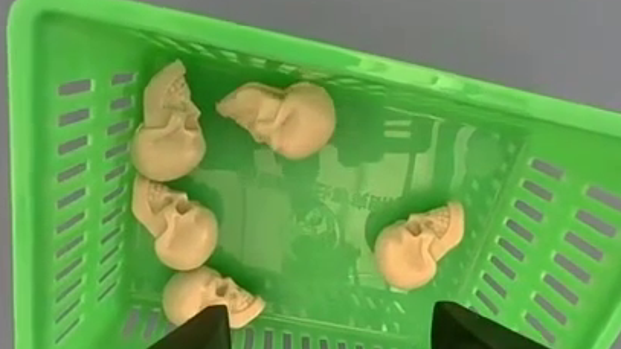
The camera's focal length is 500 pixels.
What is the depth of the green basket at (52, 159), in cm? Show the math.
Real size ≈ 15.1 cm
Edges: (10, 195), (617, 335)
Size in the image = √((617 - 10)² + (335 - 195)²) = 623 px
Depth = focal length · real size / size in the image = 500 · 15.1 / 623 = 12.1 cm
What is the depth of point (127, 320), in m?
0.173
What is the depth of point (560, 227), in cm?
14.4
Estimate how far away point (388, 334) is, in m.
0.191
